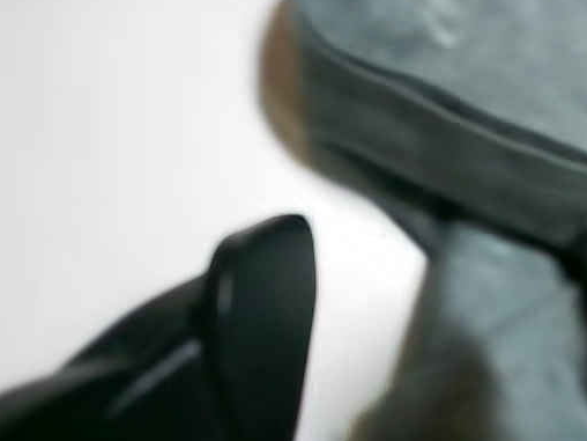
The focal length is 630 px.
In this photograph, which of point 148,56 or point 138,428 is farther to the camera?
point 148,56

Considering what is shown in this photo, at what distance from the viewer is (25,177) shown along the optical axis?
18.9cm

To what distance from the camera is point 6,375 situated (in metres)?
0.185

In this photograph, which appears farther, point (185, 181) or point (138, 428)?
point (185, 181)

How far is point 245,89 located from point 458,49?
6.2 centimetres

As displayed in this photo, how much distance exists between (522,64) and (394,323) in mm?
87

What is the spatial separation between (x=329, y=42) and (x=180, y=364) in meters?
0.122

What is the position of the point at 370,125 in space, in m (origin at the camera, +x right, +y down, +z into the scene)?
(0.022, -0.026, 0.179)

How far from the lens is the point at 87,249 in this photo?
0.610 feet

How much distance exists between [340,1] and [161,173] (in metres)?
0.068

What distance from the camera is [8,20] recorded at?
194 mm

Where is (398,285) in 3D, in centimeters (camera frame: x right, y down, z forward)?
(3.0, 1.8, 17.9)

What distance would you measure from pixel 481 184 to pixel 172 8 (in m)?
0.095

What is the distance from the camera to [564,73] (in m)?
0.184

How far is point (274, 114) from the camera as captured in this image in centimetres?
18.5

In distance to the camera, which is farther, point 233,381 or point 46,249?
point 46,249

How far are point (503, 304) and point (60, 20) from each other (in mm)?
139

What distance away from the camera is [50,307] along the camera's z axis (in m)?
0.186

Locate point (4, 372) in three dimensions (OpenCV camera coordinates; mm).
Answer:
(-72, 40, 185)

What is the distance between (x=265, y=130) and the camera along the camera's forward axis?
0.607 feet

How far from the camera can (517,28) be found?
187 millimetres
